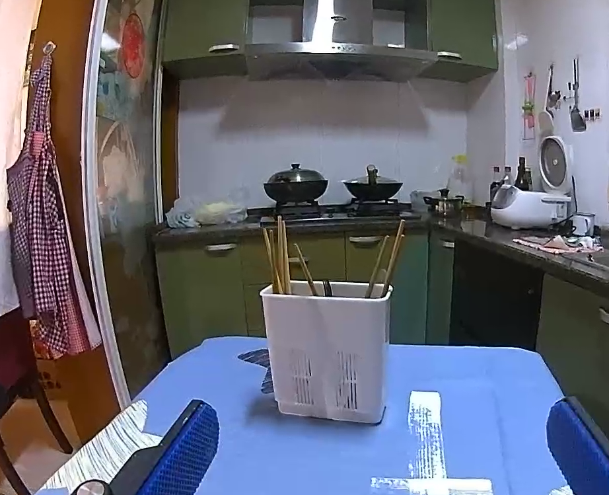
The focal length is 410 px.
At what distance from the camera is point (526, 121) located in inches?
71.56

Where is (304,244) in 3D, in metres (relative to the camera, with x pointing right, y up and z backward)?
(-0.002, 0.012, -1.828)

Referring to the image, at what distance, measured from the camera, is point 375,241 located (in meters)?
1.845

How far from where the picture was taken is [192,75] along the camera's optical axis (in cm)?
212.8

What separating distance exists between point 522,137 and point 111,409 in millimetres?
2257

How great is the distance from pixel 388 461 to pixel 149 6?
79.29 inches

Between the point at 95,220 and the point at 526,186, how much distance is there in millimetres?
1827

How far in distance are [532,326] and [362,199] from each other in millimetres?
1192

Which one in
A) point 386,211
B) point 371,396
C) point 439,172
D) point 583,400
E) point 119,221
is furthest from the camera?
point 439,172

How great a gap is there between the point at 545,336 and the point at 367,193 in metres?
1.218

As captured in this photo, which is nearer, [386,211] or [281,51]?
[281,51]

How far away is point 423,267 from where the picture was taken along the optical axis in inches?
74.04

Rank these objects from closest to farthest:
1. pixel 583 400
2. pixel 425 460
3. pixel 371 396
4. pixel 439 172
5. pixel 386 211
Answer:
1. pixel 425 460
2. pixel 371 396
3. pixel 583 400
4. pixel 386 211
5. pixel 439 172

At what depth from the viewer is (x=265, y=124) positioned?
7.412 ft

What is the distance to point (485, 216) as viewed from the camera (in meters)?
2.007

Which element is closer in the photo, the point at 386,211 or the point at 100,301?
the point at 100,301

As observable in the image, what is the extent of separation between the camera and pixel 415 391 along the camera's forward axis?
51.5 cm

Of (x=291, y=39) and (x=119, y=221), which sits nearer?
(x=119, y=221)

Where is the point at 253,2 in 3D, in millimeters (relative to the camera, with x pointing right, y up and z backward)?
(-358, 1442, -2091)

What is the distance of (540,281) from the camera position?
0.988 meters

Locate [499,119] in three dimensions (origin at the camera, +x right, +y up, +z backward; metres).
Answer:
(1.015, 0.721, -1.943)

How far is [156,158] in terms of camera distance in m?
1.927

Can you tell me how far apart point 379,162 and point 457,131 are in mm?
545
